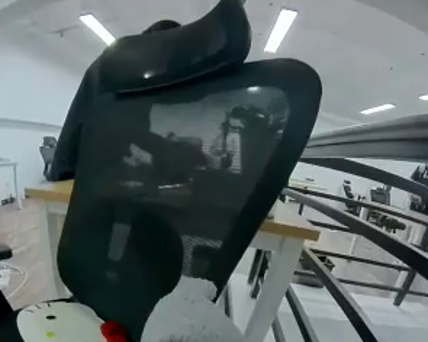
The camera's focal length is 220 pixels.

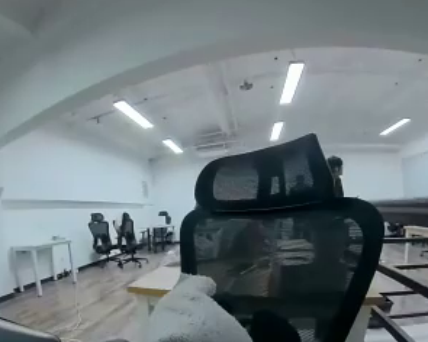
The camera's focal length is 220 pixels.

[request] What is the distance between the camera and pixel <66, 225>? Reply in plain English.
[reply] Maybe 3.35 meters.
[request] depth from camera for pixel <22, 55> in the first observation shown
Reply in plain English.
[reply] 2.84 meters.
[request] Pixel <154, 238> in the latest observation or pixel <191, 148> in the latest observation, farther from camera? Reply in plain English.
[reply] That would be pixel <191, 148> in the latest observation.
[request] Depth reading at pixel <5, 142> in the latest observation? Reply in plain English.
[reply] It's about 2.00 meters away.
